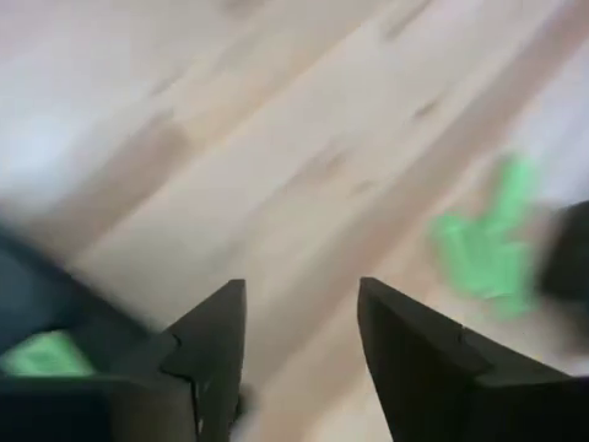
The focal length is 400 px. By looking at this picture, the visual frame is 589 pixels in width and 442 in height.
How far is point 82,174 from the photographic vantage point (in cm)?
18.9

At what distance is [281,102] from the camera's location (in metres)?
0.236

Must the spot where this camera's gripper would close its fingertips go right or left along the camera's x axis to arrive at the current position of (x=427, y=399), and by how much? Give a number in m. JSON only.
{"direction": "right", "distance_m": 0.020}

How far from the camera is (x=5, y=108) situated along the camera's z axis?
174 mm

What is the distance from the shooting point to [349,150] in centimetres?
25.8

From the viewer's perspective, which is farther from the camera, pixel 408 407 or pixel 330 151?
pixel 330 151

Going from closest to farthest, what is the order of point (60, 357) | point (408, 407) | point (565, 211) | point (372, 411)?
point (408, 407), point (60, 357), point (372, 411), point (565, 211)

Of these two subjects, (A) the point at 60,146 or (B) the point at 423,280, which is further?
(B) the point at 423,280

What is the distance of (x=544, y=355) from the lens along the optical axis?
0.348 metres

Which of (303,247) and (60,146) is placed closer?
(60,146)

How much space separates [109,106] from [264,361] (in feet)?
0.538

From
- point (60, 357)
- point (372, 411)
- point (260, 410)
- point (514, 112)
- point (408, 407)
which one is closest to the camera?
point (408, 407)

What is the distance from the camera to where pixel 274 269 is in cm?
23.5

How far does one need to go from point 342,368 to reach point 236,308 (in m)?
0.193

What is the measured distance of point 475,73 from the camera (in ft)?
1.010

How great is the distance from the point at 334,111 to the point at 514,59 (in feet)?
0.586

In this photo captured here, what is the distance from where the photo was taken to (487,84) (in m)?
0.313

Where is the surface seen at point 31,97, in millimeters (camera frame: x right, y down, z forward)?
(-124, -58, 178)

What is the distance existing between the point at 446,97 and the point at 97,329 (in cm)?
27.2

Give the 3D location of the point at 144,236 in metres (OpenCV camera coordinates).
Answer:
(-0.078, 0.008, 0.202)

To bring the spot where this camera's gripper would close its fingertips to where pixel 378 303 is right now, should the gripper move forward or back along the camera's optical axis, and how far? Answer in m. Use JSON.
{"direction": "back", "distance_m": 0.019}

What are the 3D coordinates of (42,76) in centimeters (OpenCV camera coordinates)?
(-11.9, -6.8, 18.0)

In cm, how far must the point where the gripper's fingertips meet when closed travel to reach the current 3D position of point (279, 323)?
13.4

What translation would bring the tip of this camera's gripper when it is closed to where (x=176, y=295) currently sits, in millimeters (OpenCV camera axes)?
(-67, 20, 100)

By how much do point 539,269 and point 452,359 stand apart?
32.8cm

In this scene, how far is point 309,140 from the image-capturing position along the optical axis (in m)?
0.245

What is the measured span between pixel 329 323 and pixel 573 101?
300 mm
